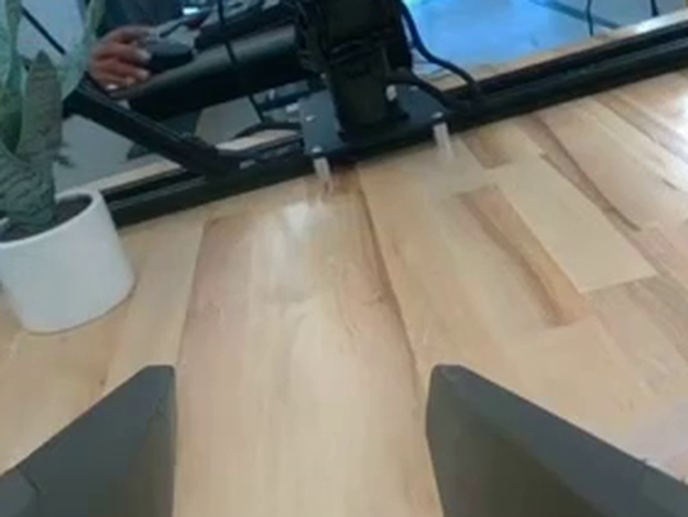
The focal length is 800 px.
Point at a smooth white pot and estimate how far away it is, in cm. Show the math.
Pixel: (62, 270)
Opposite edges: (4, 289), (118, 238)
Size in pixels = sqrt((118 - 4)^2 + (289 - 238)^2) = 125 px
Actual size ≈ 9.0 cm
Distance = focal length * actual size / size in pixels = 800 * 9.0 / 125 = 57.6 cm
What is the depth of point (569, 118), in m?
0.643
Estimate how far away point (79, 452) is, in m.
0.077
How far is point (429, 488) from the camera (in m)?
0.327
